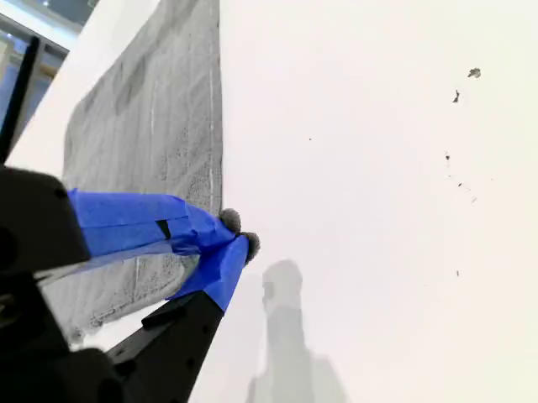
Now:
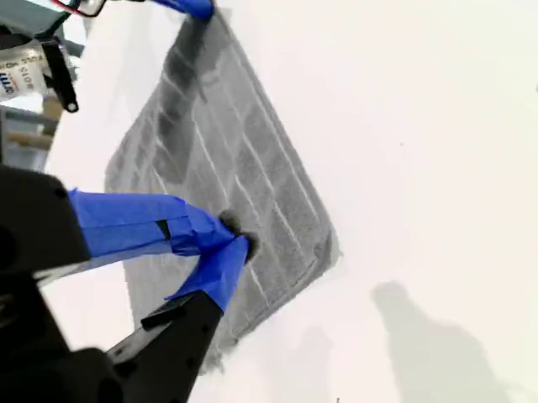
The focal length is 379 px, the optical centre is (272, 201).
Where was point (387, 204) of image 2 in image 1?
[269, 202]
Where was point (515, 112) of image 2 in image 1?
[416, 123]
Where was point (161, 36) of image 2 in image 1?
out of view
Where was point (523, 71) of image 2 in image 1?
[440, 76]
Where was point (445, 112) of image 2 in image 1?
[351, 110]
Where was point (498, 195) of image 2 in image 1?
[368, 218]
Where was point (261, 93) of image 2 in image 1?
[211, 58]
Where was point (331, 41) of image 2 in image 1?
[284, 13]
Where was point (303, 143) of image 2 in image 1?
[224, 118]
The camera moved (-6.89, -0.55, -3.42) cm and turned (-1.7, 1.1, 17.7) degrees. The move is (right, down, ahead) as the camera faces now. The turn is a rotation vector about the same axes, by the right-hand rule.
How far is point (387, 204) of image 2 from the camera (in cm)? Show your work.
Same point in image 1: (269, 202)
Lens distortion: small
Without the rotation = (269, 202) rotated by (1.7, -1.1, -17.7) degrees = (261, 193)
Shift in x = 261 - 387 = -126 px
Pixels from centre = 261 - 272 = -11 px
Depth = (focal length · move right - pixels from centre · move ahead) / shift = (379 · (-6.89) - (-11) · (-3.42)) / (-126) = (-2611.31 - 37.62) / (-126) = -2648.93 / (-126) = 21.0 cm
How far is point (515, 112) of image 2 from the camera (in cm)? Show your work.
Same point in image 1: (416, 123)
Lens distortion: small
Without the rotation = (416, 123) rotated by (1.7, -1.1, -17.7) degrees = (377, 73)
Shift in x = 377 - 515 = -138 px
Pixels from centre = 377 - 272 = 105 px
Depth = (focal length · move right - pixels from centre · move ahead) / shift = (379 · (-6.89) - 105 · (-3.42)) / (-138) = (-2611.31 - (-359.1)) / (-138) = -2252.21 / (-138) = 16.3 cm
